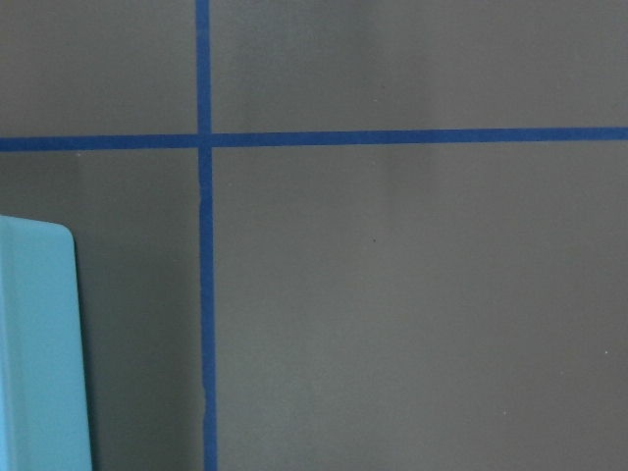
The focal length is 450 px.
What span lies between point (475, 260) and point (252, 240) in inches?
6.58

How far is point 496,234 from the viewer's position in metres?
0.341

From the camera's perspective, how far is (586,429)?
35.0cm

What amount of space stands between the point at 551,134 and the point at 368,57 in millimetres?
151

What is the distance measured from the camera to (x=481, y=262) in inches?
13.43

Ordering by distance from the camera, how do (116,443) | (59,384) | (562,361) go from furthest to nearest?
1. (562,361)
2. (116,443)
3. (59,384)

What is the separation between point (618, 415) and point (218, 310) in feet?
1.050

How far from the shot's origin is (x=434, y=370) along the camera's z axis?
34.1cm

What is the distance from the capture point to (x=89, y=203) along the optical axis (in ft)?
1.051

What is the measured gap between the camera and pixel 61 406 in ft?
0.985

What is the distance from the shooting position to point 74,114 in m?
0.318

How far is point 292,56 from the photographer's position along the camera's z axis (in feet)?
1.075

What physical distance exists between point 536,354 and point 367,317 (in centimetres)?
13.4

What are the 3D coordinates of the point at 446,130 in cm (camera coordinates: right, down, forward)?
(9.9, -7.7, 33.7)

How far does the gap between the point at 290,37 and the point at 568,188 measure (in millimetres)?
237

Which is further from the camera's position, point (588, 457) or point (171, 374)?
point (588, 457)

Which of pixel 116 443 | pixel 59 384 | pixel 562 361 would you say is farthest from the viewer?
pixel 562 361

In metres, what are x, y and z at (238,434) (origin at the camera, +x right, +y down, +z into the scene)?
(-0.055, 0.147, 0.332)

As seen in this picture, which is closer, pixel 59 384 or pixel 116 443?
pixel 59 384

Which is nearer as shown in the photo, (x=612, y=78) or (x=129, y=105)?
(x=129, y=105)

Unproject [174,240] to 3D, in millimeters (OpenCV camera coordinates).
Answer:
(-101, 5, 325)

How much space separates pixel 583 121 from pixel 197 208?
0.297 metres

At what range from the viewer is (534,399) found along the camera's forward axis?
1.136 ft
